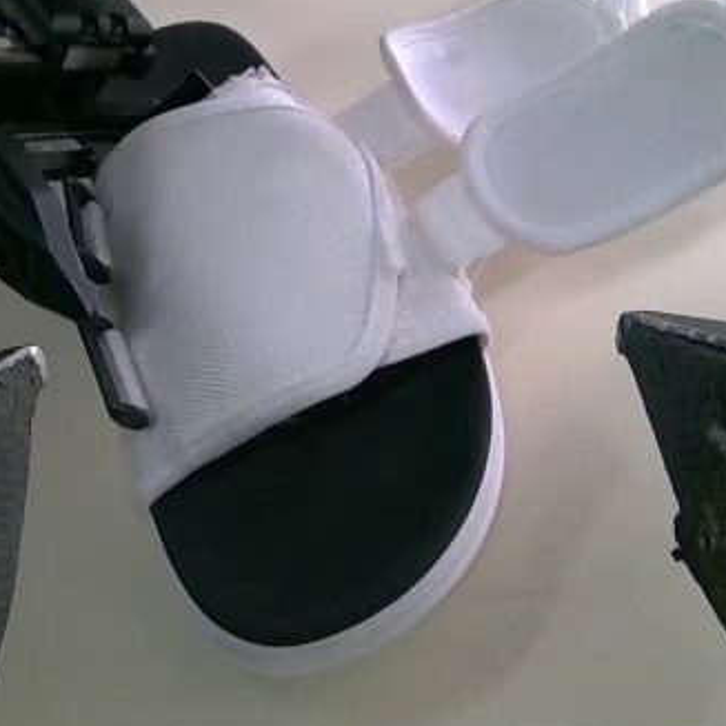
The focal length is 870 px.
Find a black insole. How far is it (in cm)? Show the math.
Position in the image: (265, 516)
Edges: (190, 593), (489, 431)
Size in pixels = sqrt((489 - 190)**2 + (593 - 431)**2) = 340 px
Real size ~ 6.9 cm
Depth = focal length * real size / size in pixels = 870 * 6.9 / 340 = 17.7 cm
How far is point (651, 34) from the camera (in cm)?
15.4
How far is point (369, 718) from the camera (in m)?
0.157
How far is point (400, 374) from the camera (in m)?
0.188
